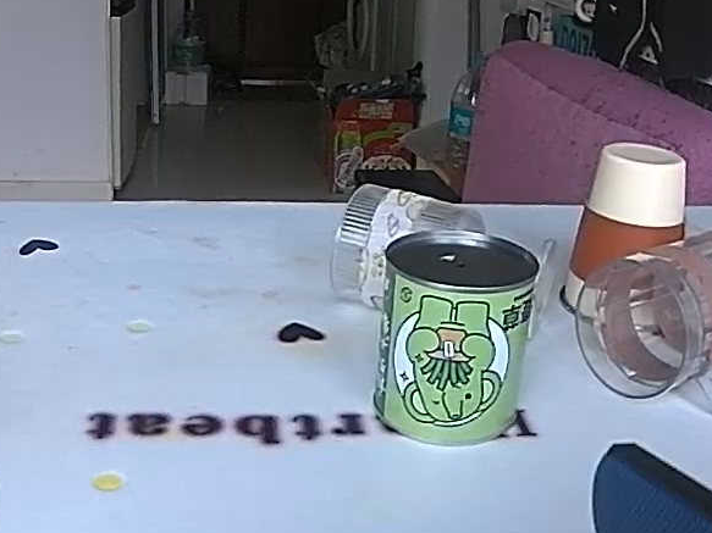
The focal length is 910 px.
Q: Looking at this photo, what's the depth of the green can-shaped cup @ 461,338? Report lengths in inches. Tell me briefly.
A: 15.9 in or so.
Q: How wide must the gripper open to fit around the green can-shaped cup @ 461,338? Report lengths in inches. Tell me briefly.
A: About 2.7 in, judging by the image.
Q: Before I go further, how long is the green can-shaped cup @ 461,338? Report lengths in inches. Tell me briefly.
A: Probably 4.1 in.
